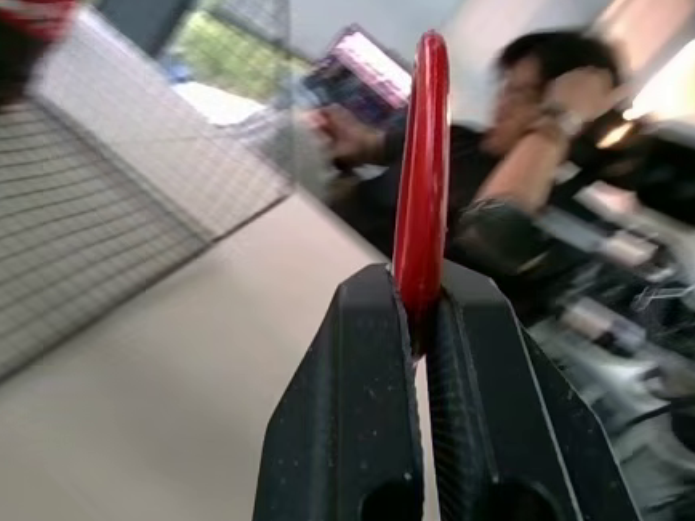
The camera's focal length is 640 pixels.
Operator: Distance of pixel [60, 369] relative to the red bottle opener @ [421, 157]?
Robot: 24.7cm.
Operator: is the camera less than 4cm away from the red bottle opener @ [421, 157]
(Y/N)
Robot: N.
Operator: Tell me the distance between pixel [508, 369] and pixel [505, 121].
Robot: 97.2cm.
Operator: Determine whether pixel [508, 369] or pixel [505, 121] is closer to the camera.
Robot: Pixel [508, 369].
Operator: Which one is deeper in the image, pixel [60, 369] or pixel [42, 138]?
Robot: Pixel [42, 138].
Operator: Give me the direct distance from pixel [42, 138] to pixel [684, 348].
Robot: 42.1cm.
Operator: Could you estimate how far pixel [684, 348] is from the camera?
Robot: 33.6cm.
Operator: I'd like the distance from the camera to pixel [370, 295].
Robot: 8.1cm.
